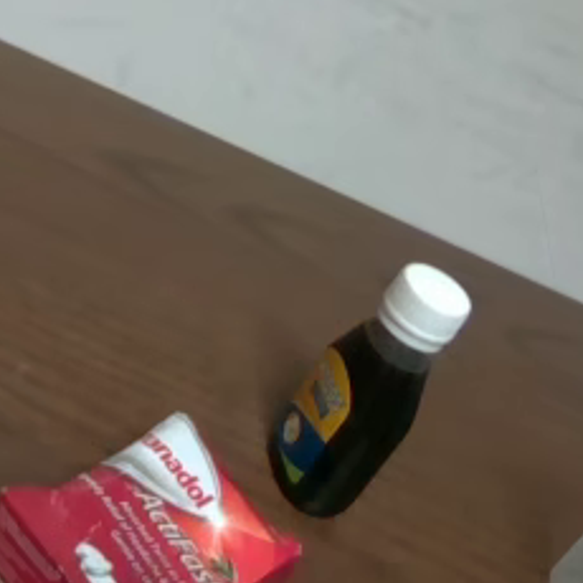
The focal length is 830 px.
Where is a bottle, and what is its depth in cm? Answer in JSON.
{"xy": [345, 422], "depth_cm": 32.4}
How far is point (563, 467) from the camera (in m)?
0.46
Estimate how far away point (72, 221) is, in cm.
44.9
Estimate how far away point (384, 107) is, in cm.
59.4
